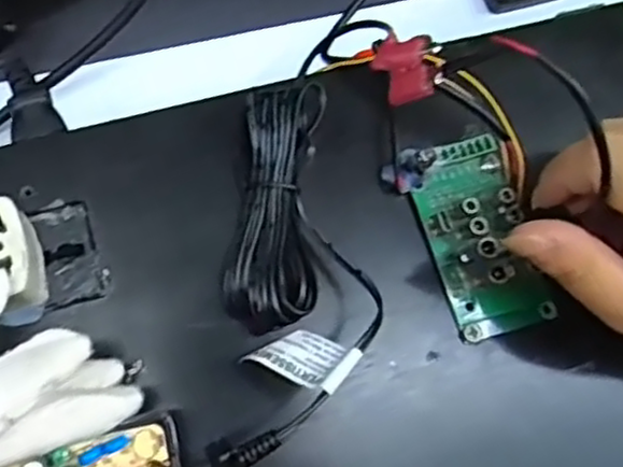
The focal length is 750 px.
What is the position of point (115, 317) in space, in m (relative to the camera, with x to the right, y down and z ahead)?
(-0.085, 0.036, 0.319)

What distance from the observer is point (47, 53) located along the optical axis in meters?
0.34

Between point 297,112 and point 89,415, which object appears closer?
point 89,415

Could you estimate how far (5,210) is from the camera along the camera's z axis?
0.26m

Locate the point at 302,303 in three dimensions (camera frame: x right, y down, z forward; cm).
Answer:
(-0.4, 2.5, 28.0)

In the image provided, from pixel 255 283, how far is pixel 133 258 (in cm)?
6.9

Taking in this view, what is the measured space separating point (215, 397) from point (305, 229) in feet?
0.28

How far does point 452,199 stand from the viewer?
1.039 ft

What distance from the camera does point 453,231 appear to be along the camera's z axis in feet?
1.03

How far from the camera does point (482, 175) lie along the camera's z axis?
1.056 feet

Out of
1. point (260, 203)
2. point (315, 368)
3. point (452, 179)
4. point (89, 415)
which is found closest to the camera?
point (89, 415)

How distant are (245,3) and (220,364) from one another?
19.4 centimetres

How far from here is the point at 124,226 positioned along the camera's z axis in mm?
319

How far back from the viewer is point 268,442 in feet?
0.76

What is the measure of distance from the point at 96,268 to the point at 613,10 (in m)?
0.27

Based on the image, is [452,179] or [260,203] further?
[452,179]

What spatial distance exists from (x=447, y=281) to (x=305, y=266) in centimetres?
6.3

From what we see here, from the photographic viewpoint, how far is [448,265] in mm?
310

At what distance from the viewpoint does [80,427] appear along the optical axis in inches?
8.57

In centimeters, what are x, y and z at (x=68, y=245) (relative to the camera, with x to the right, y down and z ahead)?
(-9.6, 0.5, 28.9)

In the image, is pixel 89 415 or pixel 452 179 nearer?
pixel 89 415

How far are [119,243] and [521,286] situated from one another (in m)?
0.17

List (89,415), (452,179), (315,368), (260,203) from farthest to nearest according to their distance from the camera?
(452,179)
(260,203)
(315,368)
(89,415)
